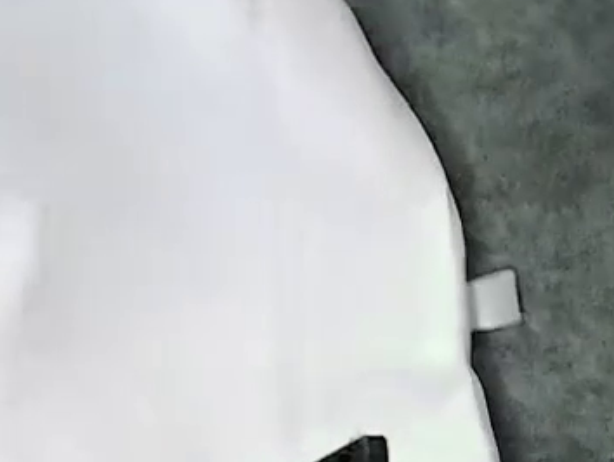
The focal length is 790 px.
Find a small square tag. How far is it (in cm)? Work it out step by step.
Location: (495, 296)
Opposite edges: (489, 273), (498, 329)
Size in pixels = sqrt((498 - 489)^2 + (329 - 273)^2) = 57 px
Actual size: about 1.6 cm
Depth = focal length * actual size / size in pixels = 790 * 1.6 / 57 = 22.2 cm
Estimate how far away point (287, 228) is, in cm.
20.4
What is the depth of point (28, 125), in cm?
19.7
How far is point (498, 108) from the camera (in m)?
0.193
